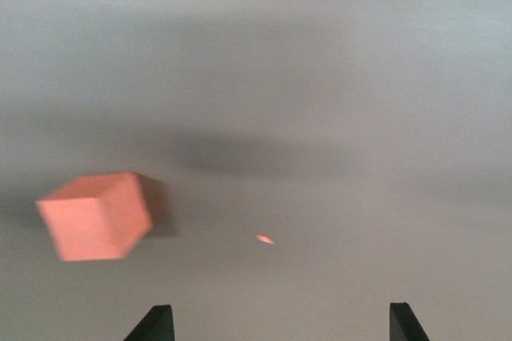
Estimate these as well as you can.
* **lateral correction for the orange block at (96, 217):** Left
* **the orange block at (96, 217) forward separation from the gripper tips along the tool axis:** 157 mm
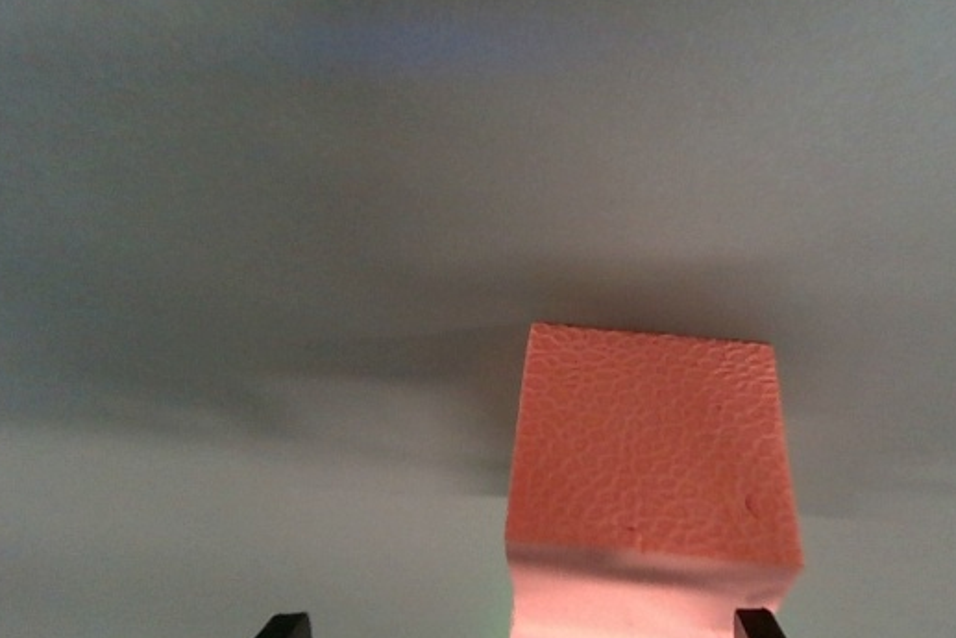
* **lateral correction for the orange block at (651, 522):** Right
